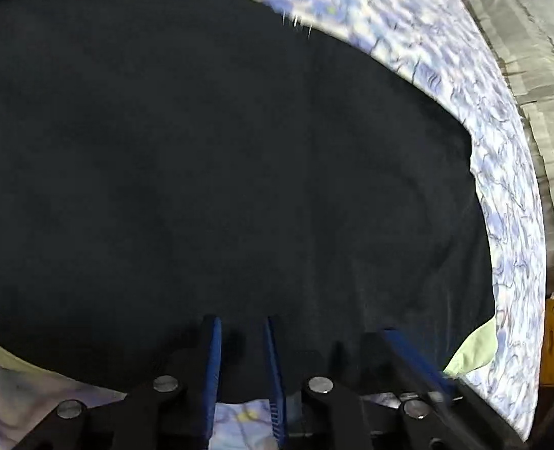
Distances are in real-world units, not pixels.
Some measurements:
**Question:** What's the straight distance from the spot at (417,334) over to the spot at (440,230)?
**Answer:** Somewhere around 9.9 cm.

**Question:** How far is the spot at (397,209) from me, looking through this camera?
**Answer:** Roughly 24.2 cm from the viewpoint.

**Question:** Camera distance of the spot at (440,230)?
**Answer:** Close to 27.1 cm.

